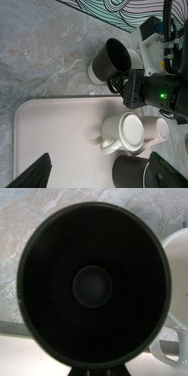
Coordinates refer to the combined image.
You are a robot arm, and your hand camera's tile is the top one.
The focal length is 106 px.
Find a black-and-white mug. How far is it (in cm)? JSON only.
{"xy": [107, 63], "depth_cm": 24.5}
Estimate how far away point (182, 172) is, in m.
0.42
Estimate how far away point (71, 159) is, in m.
0.23
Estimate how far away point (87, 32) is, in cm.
38.4
